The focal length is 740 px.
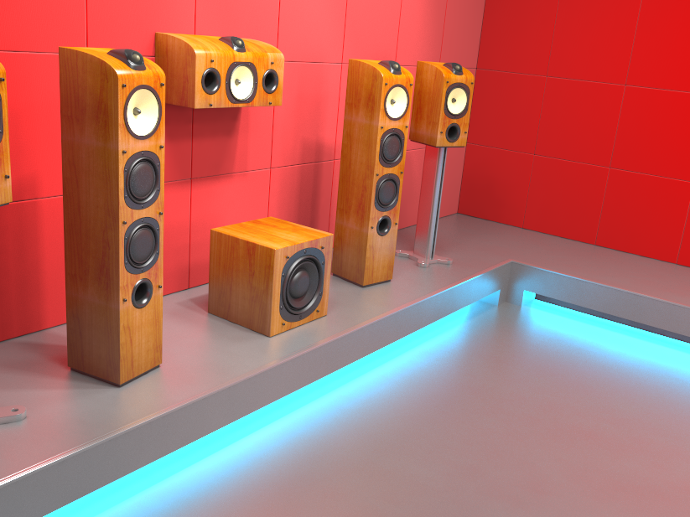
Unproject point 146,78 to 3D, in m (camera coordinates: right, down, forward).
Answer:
(-0.59, -0.54, 2.22)

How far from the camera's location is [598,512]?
2.38m

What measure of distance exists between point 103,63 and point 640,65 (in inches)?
132

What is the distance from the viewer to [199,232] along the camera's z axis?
331 centimetres

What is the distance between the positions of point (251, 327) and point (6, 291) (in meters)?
0.89

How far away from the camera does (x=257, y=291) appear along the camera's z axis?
9.45 ft

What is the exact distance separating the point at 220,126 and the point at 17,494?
5.94ft

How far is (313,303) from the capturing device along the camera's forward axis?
3.05m

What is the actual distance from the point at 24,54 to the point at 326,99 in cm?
164

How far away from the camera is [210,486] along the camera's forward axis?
2351 mm

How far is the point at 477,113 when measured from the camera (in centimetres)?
505

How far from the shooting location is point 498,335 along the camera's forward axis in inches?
149

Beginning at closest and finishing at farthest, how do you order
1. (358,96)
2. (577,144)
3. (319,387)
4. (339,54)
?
(319,387) < (358,96) < (339,54) < (577,144)

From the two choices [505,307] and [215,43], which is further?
[505,307]

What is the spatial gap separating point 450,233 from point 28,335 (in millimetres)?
2730

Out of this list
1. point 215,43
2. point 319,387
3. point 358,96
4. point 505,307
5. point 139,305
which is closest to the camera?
point 139,305

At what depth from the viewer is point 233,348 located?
276 cm

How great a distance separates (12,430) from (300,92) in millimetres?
2114

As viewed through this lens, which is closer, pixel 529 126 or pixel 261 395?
pixel 261 395

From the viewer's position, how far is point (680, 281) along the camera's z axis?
4.11 m

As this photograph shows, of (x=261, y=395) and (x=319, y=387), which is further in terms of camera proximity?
(x=319, y=387)

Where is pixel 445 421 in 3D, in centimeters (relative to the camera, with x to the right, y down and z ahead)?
(39, 63, 288)

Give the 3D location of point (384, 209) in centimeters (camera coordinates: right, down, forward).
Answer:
(19, -23, 350)
